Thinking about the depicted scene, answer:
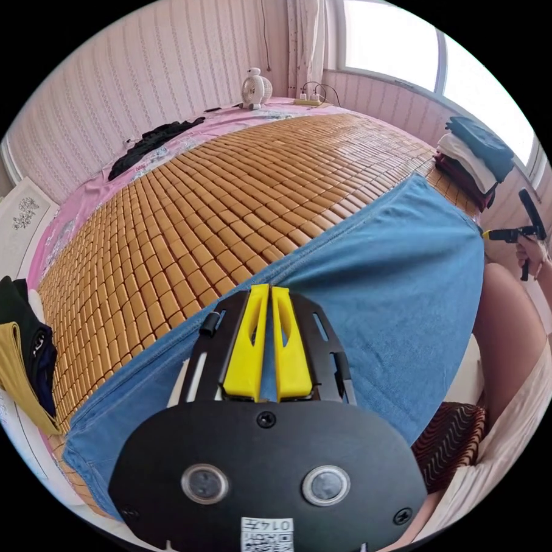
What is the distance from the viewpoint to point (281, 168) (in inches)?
15.28

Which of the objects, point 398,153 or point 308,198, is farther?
point 398,153

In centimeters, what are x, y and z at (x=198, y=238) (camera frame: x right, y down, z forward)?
(-13.6, -6.7, 28.3)

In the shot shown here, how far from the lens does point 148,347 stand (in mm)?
182

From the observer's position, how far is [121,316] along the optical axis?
0.215 metres

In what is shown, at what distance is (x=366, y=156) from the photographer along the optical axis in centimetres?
43.9

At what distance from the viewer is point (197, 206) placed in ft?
1.078

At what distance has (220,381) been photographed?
5.9cm

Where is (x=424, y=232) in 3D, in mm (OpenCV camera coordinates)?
(278, -86, 247)

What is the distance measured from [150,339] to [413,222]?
486 millimetres

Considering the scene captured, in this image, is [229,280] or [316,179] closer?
[229,280]

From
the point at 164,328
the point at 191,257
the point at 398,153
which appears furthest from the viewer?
the point at 398,153

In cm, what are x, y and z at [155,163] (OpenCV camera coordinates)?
(-50.7, -48.7, 53.3)

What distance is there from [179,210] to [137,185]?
1.137 feet

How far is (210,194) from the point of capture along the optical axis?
0.347 metres

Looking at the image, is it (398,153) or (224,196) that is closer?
(224,196)

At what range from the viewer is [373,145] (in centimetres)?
50.2

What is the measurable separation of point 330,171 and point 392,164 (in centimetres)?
26.5

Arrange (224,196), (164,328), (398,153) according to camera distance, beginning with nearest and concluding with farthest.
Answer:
1. (164,328)
2. (224,196)
3. (398,153)

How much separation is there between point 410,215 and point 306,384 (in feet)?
1.220

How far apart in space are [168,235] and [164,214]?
0.265 ft

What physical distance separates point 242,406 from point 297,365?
3.0 centimetres

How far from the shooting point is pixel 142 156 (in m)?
0.628
